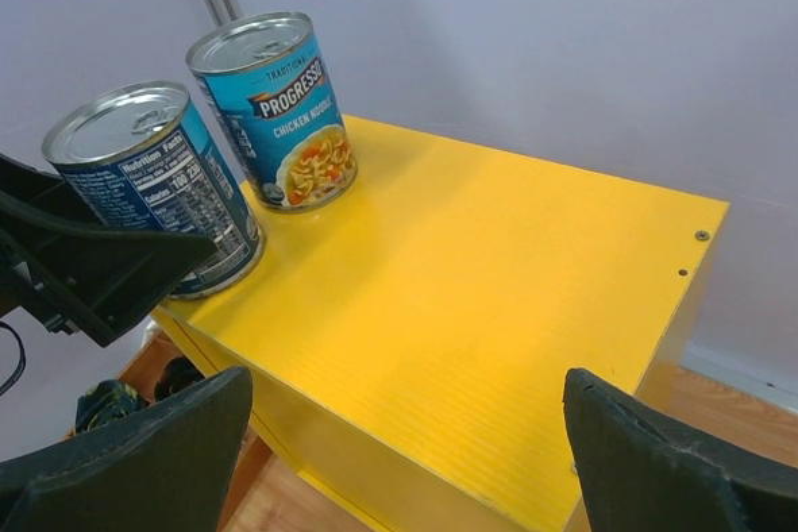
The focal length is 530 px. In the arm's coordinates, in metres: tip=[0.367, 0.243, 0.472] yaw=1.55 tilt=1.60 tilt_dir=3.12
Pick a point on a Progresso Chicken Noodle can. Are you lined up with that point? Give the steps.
Progresso Chicken Noodle can: at (259, 69)
Where the gripper would land if it went straight down: (455, 524)
Offset right in the image ≈ -0.096 m
Offset up in the image ≈ 0.235 m
Image right, in the arm's axes = (cos(yaw), sin(yaw)) = (cos(1.55), sin(1.55)) = (0.021, 1.000)
Image up, in the arm's axes = (-sin(yaw), cos(yaw)) = (-1.000, 0.021)
Move = offset right × image right + offset up × image up = -0.096 × (0.021, 1.000) + 0.235 × (-1.000, 0.021) = (-0.237, -0.091) m
New position = tip + move = (0.367, 0.243) + (-0.237, -0.091) = (0.130, 0.152) m
Distance to move = √((-0.237)² + (-0.091)²) = 0.254 m
Lined up (within 0.02 m)? 0.254 ≥ 0.02, so no
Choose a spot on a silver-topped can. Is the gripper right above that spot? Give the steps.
Silver-topped can: at (137, 150)
Where the gripper would land if it went straight down: (455, 524)
Offset right in the image ≈ -0.149 m
Offset up in the image ≈ 0.162 m
Image right, in the arm's axes = (cos(yaw), sin(yaw)) = (cos(1.55), sin(1.55)) = (0.021, 1.000)
Image up, in the arm's axes = (-sin(yaw), cos(yaw)) = (-1.000, 0.021)
Move = offset right × image right + offset up × image up = -0.149 × (0.021, 1.000) + 0.162 × (-1.000, 0.021) = (-0.165, -0.146) m
New position = tip + move = (0.367, 0.243) + (-0.165, -0.146) = (0.202, 0.097) m
Distance to move = √((-0.165)² + (-0.146)²) = 0.220 m
Lined up (within 0.02 m)? 0.220 ≥ 0.02, so no
